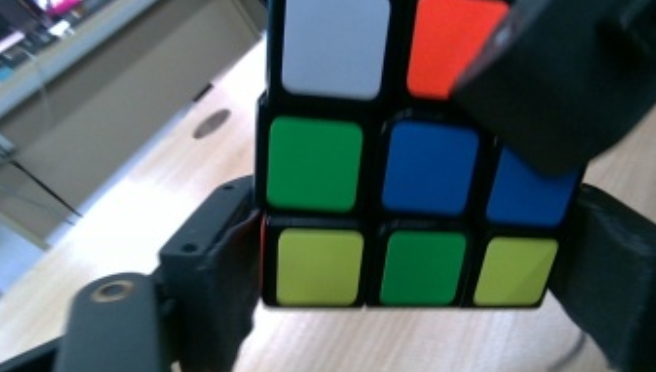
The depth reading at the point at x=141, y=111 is 62.9 in.
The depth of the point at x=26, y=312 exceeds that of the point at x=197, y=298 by 12.0 in.
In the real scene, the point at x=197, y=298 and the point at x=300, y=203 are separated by 1.0 in, point to point.
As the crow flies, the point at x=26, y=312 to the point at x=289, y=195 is 15.7 in.
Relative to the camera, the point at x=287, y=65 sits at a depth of 2.9 in.
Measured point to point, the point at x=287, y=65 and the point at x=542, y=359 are 5.4 in apart.
